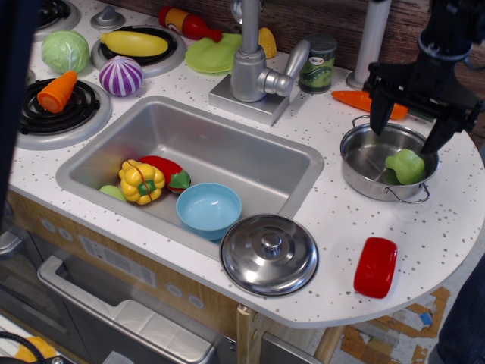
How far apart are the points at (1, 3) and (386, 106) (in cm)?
35.6
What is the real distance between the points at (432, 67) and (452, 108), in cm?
5.5
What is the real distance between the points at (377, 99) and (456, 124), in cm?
7.1
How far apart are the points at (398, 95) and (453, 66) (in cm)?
6.1
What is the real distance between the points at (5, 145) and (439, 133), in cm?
36.3
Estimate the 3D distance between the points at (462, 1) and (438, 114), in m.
0.103
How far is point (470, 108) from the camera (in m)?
0.382
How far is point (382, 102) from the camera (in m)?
0.419
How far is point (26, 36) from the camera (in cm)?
13.0
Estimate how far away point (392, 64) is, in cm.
41.3
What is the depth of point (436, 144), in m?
0.419
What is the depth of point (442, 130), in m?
0.403
